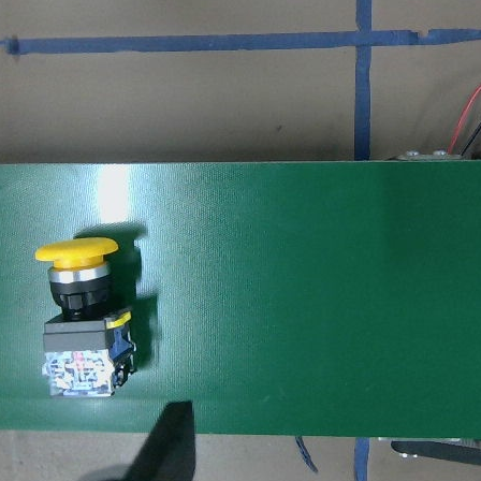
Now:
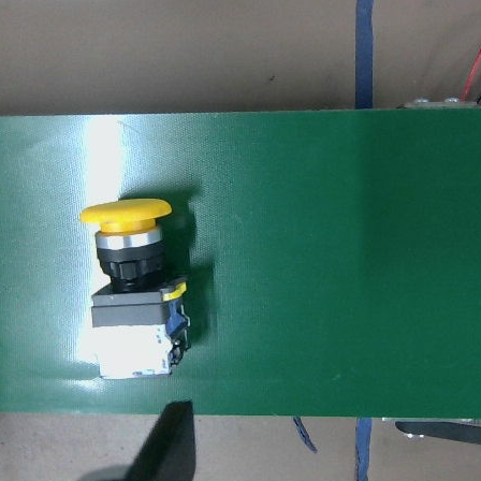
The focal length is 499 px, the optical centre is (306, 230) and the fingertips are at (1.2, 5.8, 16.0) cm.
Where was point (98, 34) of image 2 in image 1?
[120, 88]
